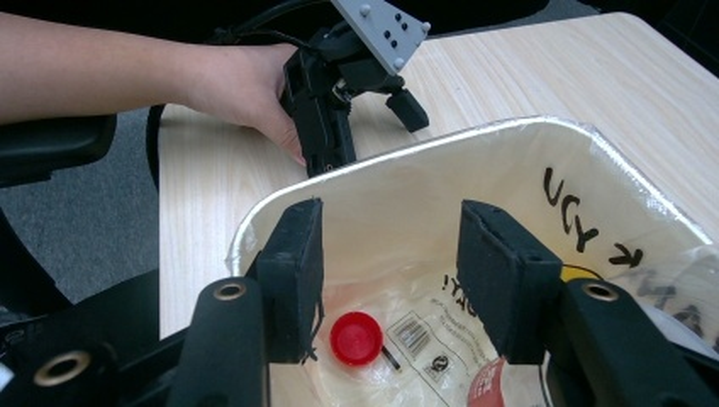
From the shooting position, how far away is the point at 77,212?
1.015 m

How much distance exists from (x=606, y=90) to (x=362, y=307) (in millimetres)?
362

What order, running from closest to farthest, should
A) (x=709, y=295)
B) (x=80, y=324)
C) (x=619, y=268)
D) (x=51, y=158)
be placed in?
(x=709, y=295)
(x=619, y=268)
(x=51, y=158)
(x=80, y=324)

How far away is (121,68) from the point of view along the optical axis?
0.826 ft

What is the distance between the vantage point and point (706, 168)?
33.9 cm

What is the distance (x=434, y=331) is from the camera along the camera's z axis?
0.799 feet

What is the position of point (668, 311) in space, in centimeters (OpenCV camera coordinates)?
(12.1, 4.2, 14.3)

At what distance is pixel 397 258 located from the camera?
214mm

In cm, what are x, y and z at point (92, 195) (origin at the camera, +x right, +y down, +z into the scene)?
(-76.3, -2.1, 104.7)

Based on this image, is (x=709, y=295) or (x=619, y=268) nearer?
(x=709, y=295)

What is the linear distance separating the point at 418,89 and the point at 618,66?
24.2cm

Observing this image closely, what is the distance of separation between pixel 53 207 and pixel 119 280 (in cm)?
32.9

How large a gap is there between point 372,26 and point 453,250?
0.144m

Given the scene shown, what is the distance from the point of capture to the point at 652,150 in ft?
1.153

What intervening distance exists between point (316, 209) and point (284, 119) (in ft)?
0.644

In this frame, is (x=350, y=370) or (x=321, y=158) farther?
(x=321, y=158)

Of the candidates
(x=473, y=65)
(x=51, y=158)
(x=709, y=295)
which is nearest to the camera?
(x=709, y=295)

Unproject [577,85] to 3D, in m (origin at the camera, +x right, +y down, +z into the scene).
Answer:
(0.240, -0.129, 0.402)

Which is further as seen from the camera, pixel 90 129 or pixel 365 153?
pixel 365 153

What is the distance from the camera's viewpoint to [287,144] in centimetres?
28.3

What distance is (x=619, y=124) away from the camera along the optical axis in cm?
37.0

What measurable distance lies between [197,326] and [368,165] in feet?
0.315

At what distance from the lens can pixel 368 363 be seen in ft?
0.735
